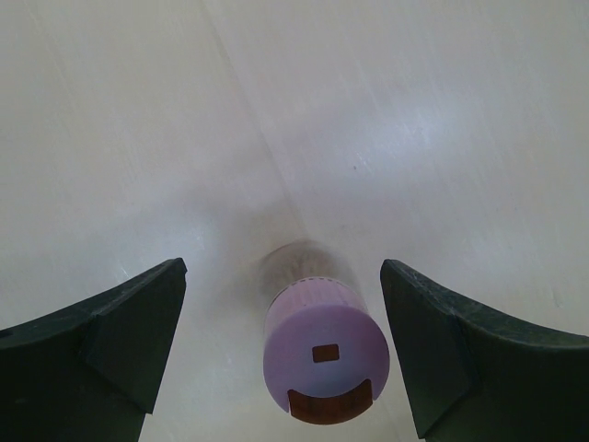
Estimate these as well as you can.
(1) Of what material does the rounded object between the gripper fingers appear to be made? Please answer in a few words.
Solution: Apparently plastic
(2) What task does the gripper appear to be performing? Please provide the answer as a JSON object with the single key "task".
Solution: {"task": "positioning the gripper around a pinkish-purple capped object, apparently to grasp it"}
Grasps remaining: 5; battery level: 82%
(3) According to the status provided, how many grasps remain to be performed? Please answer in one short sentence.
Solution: There are 5 grasps remaining.
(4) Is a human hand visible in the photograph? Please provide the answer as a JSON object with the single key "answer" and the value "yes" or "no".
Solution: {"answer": "no"}
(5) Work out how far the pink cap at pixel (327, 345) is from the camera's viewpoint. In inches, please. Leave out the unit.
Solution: 4.8
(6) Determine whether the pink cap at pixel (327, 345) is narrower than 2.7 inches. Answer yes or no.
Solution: yes
